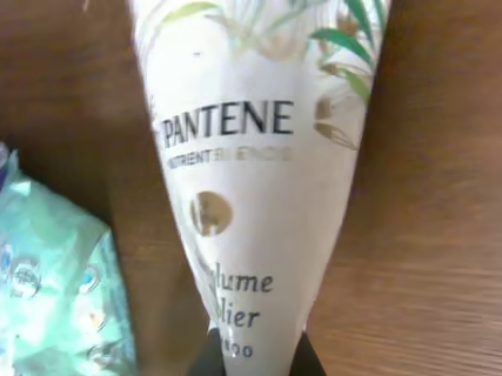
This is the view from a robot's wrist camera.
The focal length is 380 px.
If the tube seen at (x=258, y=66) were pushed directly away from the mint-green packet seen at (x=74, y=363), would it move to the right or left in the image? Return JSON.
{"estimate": "right"}
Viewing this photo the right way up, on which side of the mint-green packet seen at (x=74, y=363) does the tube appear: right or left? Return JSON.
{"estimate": "right"}
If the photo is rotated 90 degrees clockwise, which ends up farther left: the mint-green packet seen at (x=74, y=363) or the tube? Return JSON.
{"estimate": "the mint-green packet"}
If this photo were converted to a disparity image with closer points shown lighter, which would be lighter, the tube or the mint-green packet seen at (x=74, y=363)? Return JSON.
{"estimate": "the tube"}
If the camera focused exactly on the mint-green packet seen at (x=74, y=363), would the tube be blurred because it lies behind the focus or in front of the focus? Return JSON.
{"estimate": "in front of the focus"}
